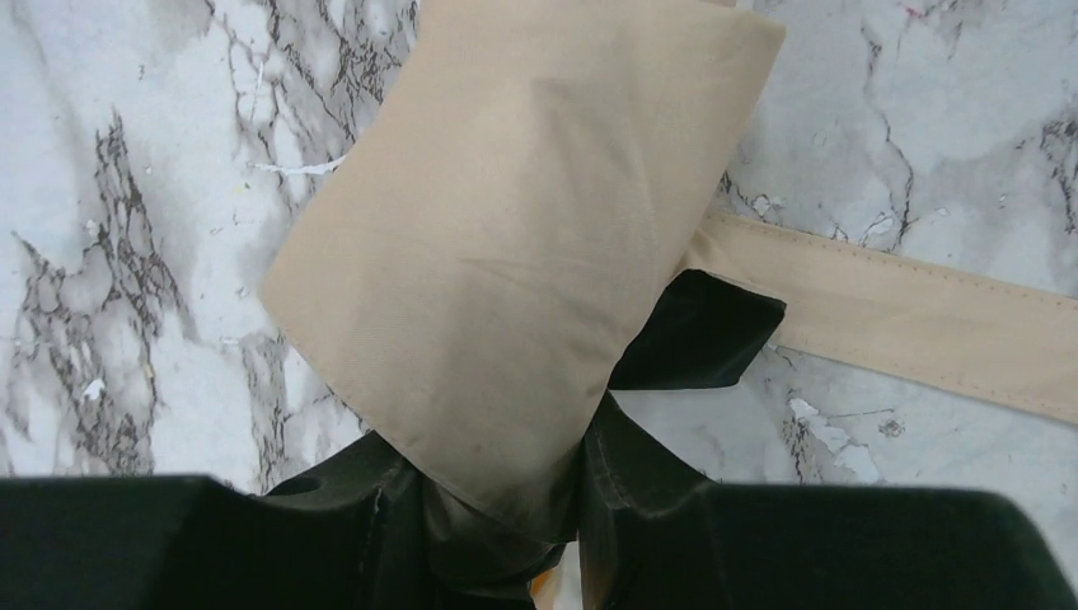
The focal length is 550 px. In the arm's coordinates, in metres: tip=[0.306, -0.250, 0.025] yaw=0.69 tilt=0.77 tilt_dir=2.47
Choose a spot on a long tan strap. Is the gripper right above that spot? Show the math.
Long tan strap: at (908, 318)
Where the gripper would land: (527, 370)
Error right in the image ≈ 0.102 m
Error up in the image ≈ 0.018 m
Image right, in the arm's axes = (cos(yaw), sin(yaw)) = (cos(0.69), sin(0.69)) = (0.771, 0.637)
Image up, in the arm's axes = (-sin(yaw), cos(yaw)) = (-0.637, 0.771)
Move = error right × image right + error up × image up = 0.102 × (0.771, 0.637) + 0.018 × (-0.637, 0.771) = (0.067, 0.079) m
Goal = tip + move = (0.306, -0.250) + (0.067, 0.079) = (0.373, -0.171) m
Length of the move = √(0.067² + 0.079²) = 0.104 m
Lined up (within 0.02 m)? 0.104 ≥ 0.02, so no
